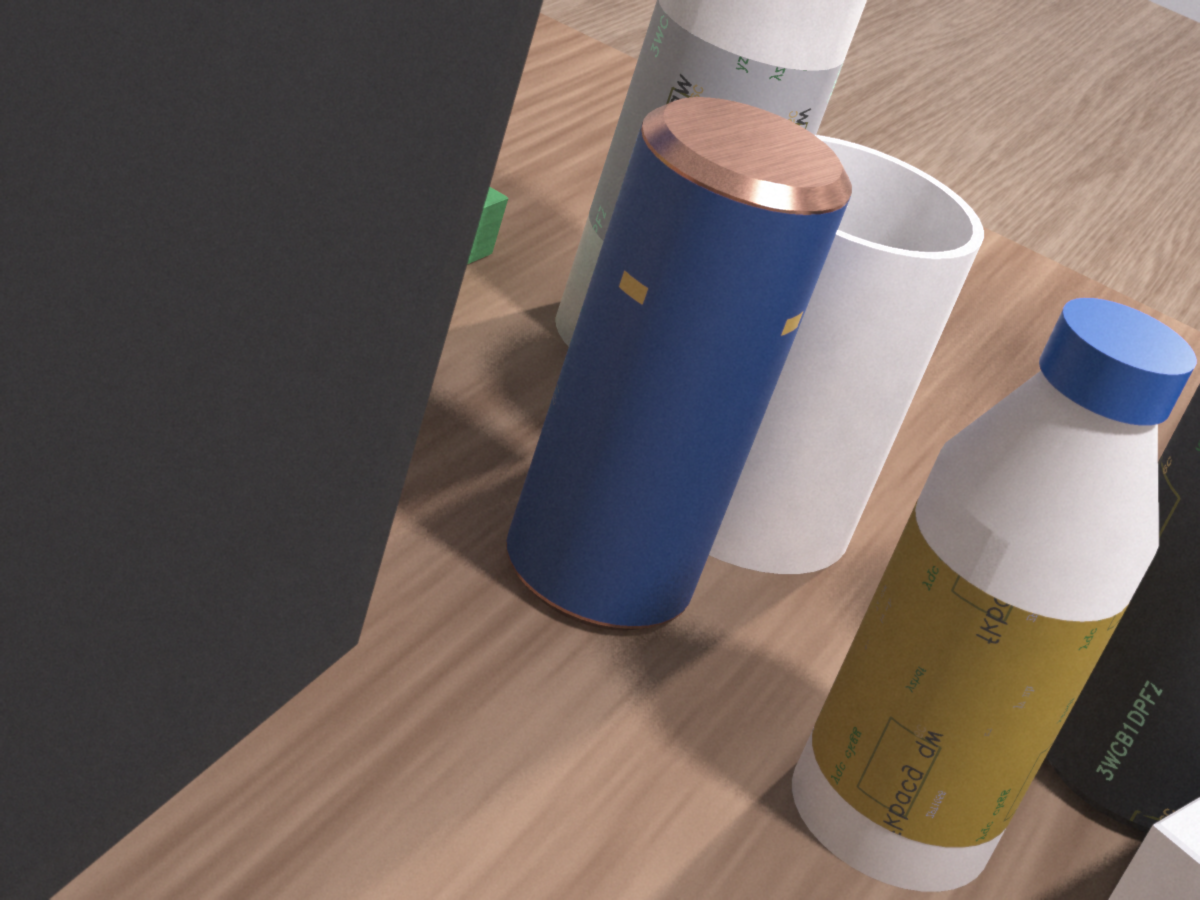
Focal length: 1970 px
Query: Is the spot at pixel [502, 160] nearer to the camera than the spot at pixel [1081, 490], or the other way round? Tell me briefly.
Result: The spot at pixel [1081, 490] is nearer.
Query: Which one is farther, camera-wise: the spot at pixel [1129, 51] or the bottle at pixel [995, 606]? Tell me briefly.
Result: The spot at pixel [1129, 51] is farther.
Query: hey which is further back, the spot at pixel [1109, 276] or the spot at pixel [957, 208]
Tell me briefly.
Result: The spot at pixel [1109, 276] is the farther one.
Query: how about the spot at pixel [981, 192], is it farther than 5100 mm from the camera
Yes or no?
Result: no
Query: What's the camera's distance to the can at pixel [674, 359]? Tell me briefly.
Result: Roughly 473 mm from the viewpoint.
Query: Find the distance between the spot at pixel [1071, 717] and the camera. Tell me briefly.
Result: Roughly 512 mm from the viewpoint.
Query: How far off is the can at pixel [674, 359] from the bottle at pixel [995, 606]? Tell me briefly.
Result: It's about 99 mm.
